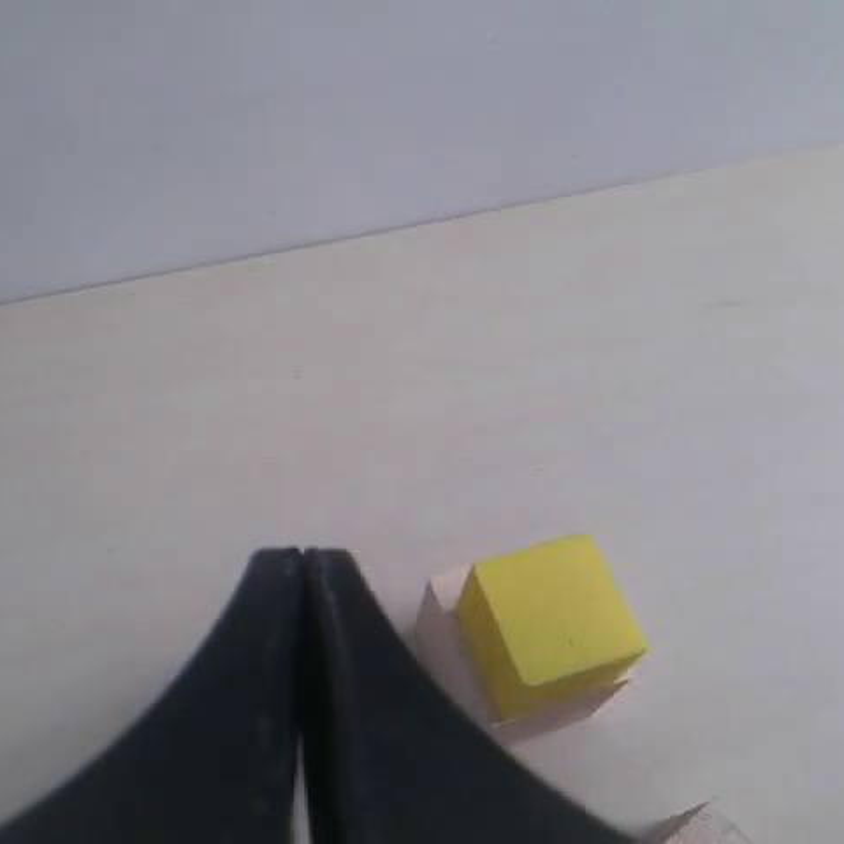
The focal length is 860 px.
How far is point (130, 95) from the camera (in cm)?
56.1
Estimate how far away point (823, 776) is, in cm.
48.3
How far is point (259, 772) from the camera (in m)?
0.067
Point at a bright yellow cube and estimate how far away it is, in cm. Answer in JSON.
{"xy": [547, 623], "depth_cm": 39.4}
